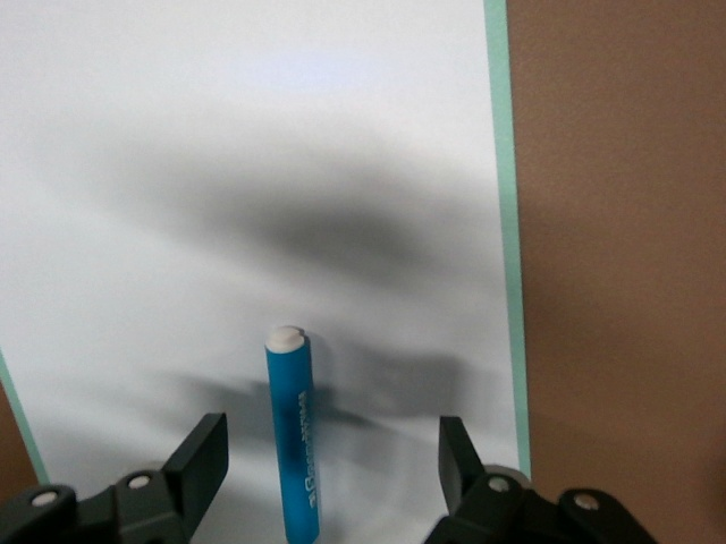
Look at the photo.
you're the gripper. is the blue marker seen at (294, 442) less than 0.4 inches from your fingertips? no
